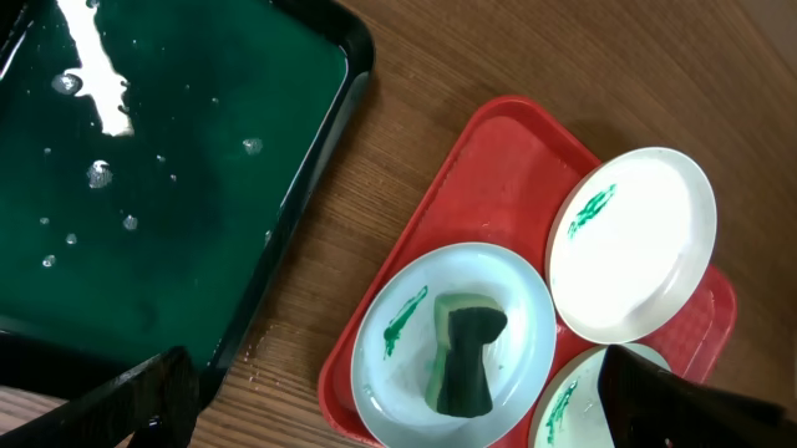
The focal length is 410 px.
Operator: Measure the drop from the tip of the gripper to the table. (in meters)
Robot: Roughly 0.208 meters.
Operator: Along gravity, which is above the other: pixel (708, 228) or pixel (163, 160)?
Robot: Pixel (708, 228).
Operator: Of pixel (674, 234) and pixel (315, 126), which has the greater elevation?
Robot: Pixel (674, 234).
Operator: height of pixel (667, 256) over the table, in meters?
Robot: Roughly 0.017 meters.
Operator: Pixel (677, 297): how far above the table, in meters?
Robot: Roughly 0.030 meters.
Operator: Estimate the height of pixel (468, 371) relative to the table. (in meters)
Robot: Roughly 0.034 meters.
